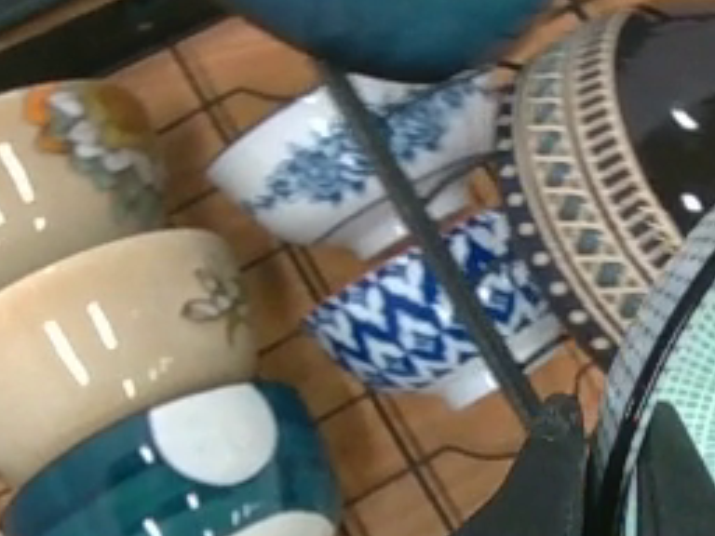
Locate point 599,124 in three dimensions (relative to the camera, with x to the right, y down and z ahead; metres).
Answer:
(0.051, -0.030, 0.249)

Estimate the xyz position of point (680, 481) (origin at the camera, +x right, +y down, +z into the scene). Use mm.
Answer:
(30, 20, 108)

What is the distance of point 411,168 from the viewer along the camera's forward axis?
0.438 meters

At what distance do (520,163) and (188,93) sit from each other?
303mm

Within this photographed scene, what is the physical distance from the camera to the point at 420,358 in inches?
16.86

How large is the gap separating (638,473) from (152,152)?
1.252ft

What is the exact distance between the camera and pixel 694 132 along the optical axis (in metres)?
0.240

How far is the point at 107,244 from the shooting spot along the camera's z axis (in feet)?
1.472

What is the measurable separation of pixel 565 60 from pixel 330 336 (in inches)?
7.71

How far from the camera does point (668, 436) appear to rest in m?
0.122

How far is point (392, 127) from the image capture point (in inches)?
16.89

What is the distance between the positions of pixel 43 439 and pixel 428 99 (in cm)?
17.1

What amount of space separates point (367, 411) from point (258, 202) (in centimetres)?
10.4

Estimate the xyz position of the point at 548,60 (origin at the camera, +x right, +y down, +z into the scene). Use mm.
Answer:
(44, -48, 274)

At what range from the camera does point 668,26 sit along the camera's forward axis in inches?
10.10

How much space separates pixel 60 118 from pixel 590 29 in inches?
9.08

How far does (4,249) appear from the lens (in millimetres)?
439

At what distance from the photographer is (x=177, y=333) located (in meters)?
0.429
